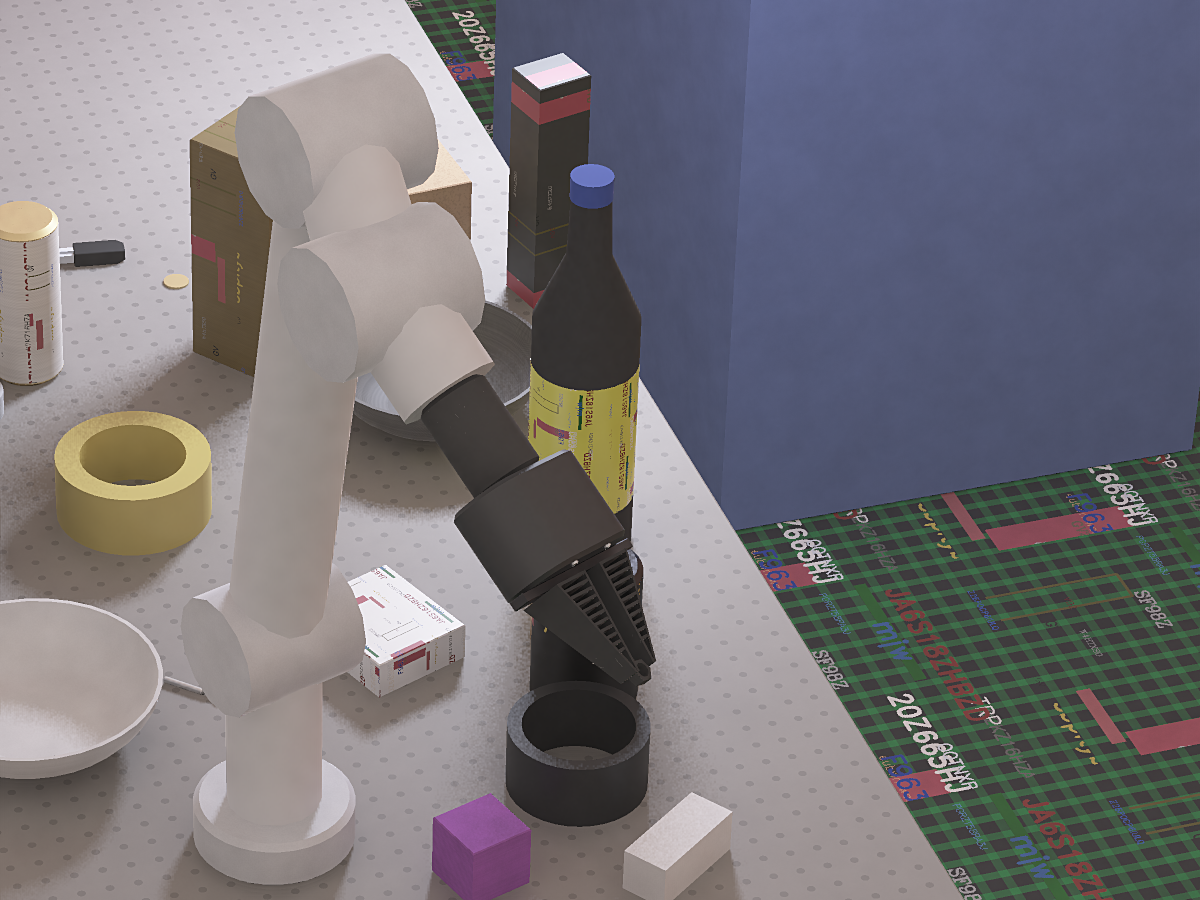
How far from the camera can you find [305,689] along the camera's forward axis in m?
3.024

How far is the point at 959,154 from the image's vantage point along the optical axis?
482.9 cm

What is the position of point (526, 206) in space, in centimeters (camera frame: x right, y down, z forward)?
(-5.6, -18.4, 360.9)

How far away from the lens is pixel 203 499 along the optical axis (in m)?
3.385

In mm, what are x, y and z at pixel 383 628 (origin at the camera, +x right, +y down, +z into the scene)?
(-148, 122, 3263)

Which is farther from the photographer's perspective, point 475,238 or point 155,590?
point 475,238

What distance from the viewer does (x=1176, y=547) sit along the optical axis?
197.51 inches

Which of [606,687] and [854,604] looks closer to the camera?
[606,687]

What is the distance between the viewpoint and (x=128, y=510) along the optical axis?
3.348 m

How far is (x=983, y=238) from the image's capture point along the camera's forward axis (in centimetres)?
490.0

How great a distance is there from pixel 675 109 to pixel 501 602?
1644mm

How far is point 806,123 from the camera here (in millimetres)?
4743

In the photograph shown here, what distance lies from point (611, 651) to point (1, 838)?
61.8cm

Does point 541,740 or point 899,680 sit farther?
point 899,680

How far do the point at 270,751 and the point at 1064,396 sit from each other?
2.150 m

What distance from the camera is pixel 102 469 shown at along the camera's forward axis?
3.431 meters

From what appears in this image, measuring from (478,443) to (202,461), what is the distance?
2.455 feet
